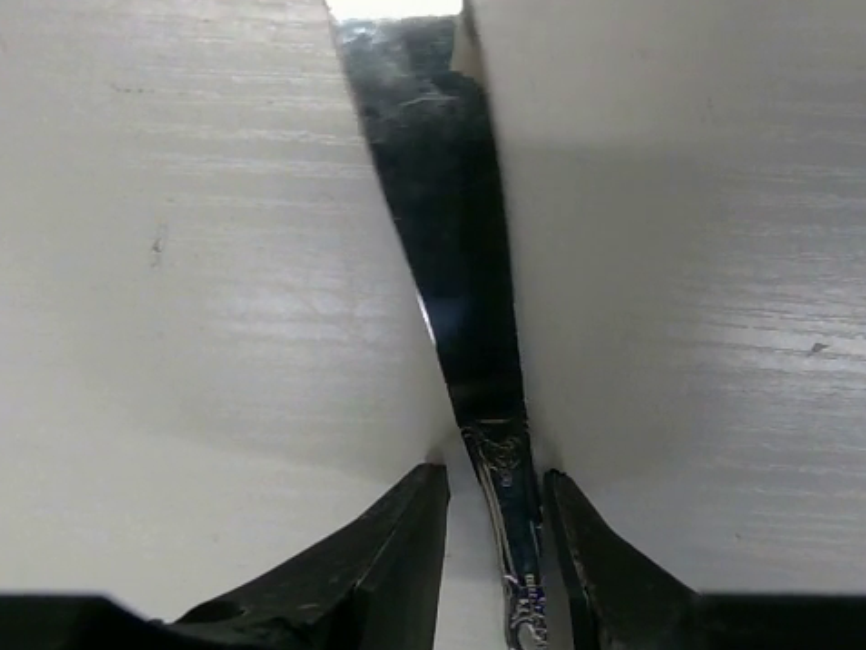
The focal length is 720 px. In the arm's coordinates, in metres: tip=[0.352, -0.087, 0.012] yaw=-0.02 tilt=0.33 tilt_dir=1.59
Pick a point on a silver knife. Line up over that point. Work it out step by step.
Silver knife: at (402, 17)
Going straight down, the gripper lands at: (488, 483)
Offset right in the picture ≈ -0.011 m
Offset up in the picture ≈ 0.086 m
Picture right, in the arm's axes = (cos(yaw), sin(yaw)) = (cos(-0.02), sin(-0.02)) = (1.000, -0.020)
Picture up, in the arm's axes = (-sin(yaw), cos(yaw)) = (0.020, 1.000)
Move = offset right * picture right + offset up * picture up = -0.011 * (1.000, -0.020) + 0.086 * (0.020, 1.000) = (-0.009, 0.086) m
New position = tip + move = (0.352, -0.087) + (-0.009, 0.086) = (0.343, -0.001) m
Length of the move = sqrt((-0.009)^2 + 0.086^2) = 0.086 m
Lined up before moving (within 0.02 m)? 0.086 >= 0.02, so no
